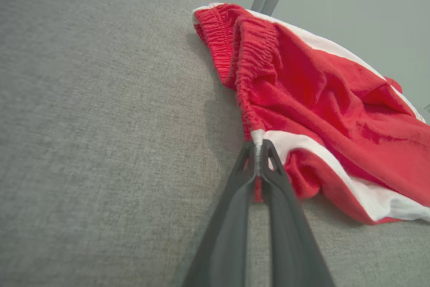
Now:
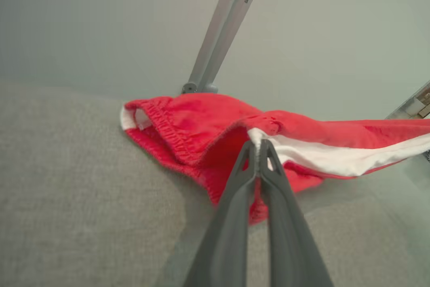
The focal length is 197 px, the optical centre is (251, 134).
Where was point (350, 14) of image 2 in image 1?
out of view
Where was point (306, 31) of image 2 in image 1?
out of view
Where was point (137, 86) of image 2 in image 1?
out of view
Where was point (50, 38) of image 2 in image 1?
out of view
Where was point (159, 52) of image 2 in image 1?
out of view
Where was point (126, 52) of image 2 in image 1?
out of view
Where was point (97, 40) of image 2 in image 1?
out of view
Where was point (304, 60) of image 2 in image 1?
out of view
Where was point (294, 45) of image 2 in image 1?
out of view
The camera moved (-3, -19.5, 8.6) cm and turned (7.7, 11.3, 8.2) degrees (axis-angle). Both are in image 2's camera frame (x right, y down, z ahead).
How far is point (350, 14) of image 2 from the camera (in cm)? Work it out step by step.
Match in image 1: out of view, so can't triangulate
Depth by eye ~ 48.7 cm
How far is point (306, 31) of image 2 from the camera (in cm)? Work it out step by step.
Match in image 1: out of view, so can't triangulate
Depth by eye ~ 50.2 cm
